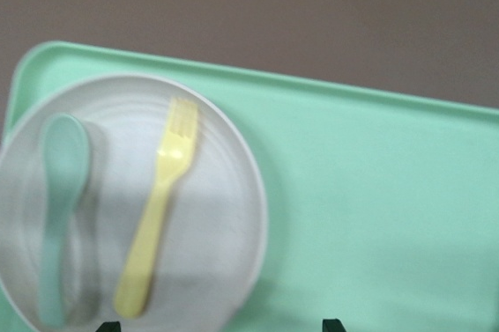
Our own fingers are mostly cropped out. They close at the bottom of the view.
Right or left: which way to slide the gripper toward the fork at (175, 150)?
left
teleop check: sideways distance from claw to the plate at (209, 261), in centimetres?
left by 1.4cm
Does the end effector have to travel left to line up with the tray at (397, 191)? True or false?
false
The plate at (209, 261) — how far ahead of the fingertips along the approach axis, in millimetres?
77mm
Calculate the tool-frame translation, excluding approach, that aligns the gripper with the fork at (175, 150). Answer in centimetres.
left by 3.6cm and up by 8.8cm
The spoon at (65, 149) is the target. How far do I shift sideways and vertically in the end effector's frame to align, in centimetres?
left by 11.3cm and up by 8.9cm
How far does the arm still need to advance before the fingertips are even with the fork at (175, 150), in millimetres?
80mm
